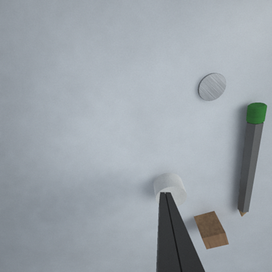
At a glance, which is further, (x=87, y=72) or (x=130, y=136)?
(x=130, y=136)

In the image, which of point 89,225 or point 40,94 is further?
point 89,225

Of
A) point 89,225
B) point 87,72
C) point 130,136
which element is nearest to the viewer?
point 87,72

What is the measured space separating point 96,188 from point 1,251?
18.4cm

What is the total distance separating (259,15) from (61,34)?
0.12m

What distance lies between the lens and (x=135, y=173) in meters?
0.14

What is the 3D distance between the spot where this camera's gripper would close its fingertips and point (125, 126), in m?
0.06

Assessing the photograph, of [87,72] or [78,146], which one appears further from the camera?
[78,146]

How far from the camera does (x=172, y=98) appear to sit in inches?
4.28

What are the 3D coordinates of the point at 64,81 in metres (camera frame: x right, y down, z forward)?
(-0.048, -0.037, 0.102)

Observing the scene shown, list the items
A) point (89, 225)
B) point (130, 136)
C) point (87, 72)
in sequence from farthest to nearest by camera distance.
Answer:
point (89, 225) > point (130, 136) > point (87, 72)

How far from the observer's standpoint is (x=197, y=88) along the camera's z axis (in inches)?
4.15

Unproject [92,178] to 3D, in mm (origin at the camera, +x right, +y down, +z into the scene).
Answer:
(-41, 41, 144)

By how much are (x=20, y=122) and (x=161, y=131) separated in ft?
0.36

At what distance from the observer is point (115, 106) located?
111 mm

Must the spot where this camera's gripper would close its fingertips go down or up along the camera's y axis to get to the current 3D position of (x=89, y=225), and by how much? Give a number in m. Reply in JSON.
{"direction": "down", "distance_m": 0.061}

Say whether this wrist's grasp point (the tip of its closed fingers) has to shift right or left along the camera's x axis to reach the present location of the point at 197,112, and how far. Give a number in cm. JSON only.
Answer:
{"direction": "right", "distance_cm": 2.6}

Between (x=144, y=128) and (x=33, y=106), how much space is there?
0.08 meters

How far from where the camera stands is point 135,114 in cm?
11.4

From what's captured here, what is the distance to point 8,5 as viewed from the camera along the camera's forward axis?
3.26 inches

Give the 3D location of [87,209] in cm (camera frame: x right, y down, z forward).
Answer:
(-5.3, 8.0, 16.5)

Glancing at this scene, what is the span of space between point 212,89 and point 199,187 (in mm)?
97

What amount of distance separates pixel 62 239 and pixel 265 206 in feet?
0.80

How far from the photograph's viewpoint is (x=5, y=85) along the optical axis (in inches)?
4.04

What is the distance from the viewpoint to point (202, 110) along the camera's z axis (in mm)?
113

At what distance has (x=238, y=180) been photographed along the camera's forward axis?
148 millimetres

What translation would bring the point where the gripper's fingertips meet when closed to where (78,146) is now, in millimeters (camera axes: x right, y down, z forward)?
(-69, -37, 15)
